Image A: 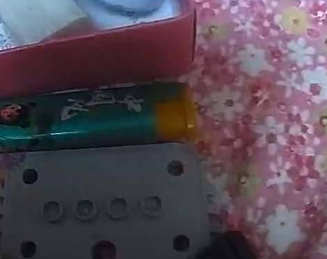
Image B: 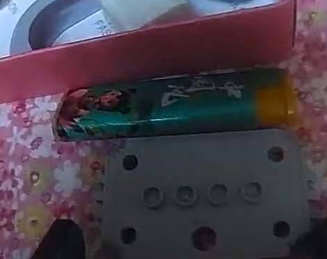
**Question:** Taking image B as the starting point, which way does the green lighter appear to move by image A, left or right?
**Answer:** left

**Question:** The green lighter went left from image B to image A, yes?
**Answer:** yes

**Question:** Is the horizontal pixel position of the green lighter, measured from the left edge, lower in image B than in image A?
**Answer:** no

